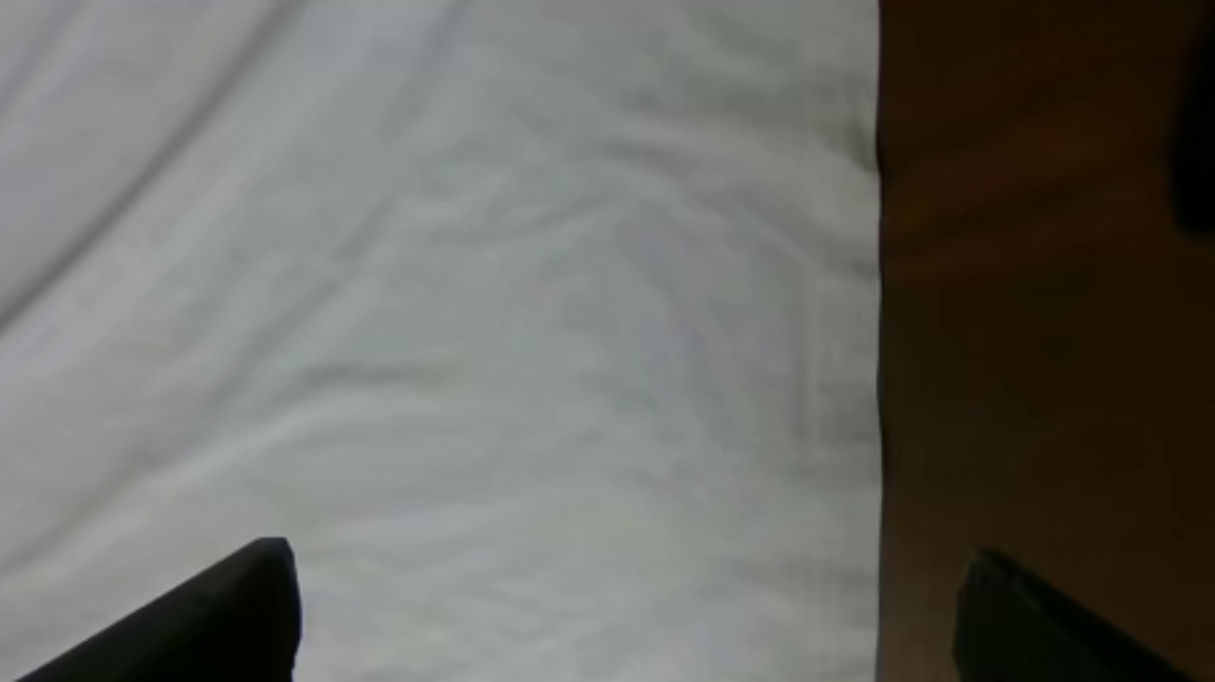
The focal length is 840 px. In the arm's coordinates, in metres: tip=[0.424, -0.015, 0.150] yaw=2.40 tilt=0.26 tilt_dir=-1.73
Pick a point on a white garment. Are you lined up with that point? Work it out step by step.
White garment: at (345, 176)
Where the gripper would land: (708, 308)
Offset right in the picture ≈ -0.113 m
Offset up in the picture ≈ 0.036 m
Picture right, in the arm's axes = (cos(yaw), sin(yaw)) = (cos(2.40), sin(2.40)) = (-0.737, 0.675)
Picture up, in the arm's axes = (-sin(yaw), cos(yaw)) = (-0.675, -0.737)
Move = offset right * picture right + offset up * picture up = -0.113 * (-0.737, 0.675) + 0.036 * (-0.675, -0.737) = (0.059, -0.103) m
New position = tip + move = (0.424, -0.015) + (0.059, -0.103) = (0.483, -0.118) m
Distance to move = sqrt(0.059^2 + (-0.103)^2) = 0.119 m
Lined up (within 0.02 m)? 0.119 >= 0.02, so no
